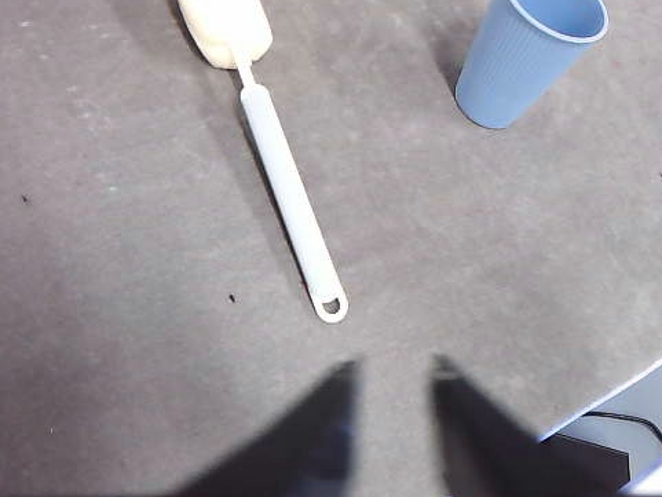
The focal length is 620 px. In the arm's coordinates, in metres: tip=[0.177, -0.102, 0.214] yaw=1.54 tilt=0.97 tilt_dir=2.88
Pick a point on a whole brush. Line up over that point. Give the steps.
Whole brush: pixel (258, 125)
Going straight down, the gripper lands at: (371, 404)
Offset right in the picture ≈ -0.030 m
Offset up in the picture ≈ 0.235 m
Picture right, in the arm's axes = (cos(yaw), sin(yaw)) = (cos(1.54), sin(1.54)) = (0.031, 1.000)
Picture up, in the arm's axes = (-sin(yaw), cos(yaw)) = (-1.000, 0.031)
Move = offset right · picture right + offset up · picture up = -0.030 · (0.031, 1.000) + 0.235 · (-1.000, 0.031) = (-0.236, -0.023) m
Target = tip + move = (0.177, -0.102) + (-0.236, -0.023) = (-0.059, -0.125) m
Length of the move = √((-0.236)² + (-0.023)²) = 0.237 m
Lined up already (within 0.02 m)? 0.237 ≥ 0.02, so no
